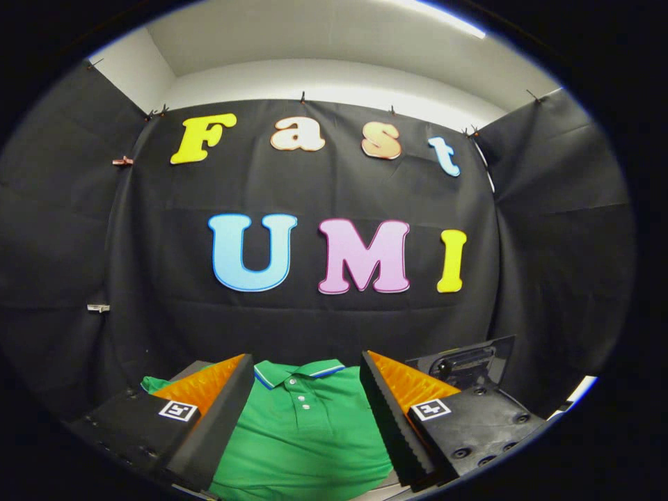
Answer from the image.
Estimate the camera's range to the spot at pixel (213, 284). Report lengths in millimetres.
714 millimetres

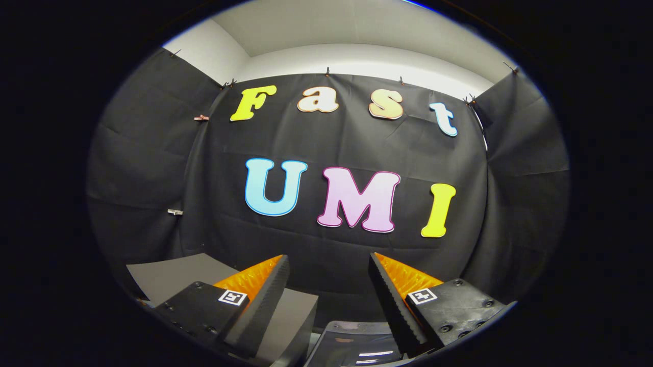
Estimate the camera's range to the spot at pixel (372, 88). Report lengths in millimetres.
801 millimetres

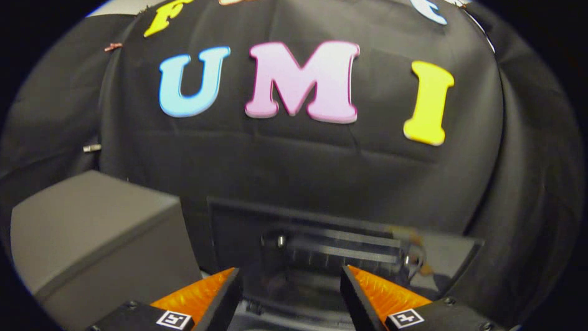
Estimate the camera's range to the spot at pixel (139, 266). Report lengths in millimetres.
164 millimetres

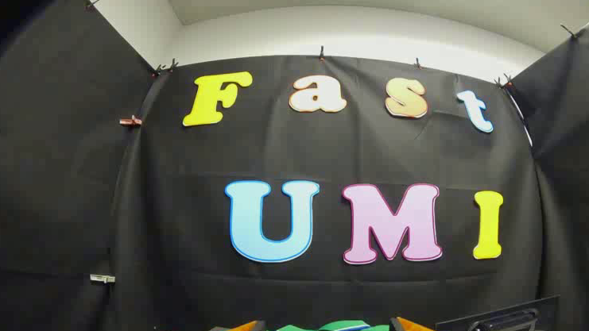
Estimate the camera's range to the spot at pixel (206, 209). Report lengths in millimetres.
870 millimetres

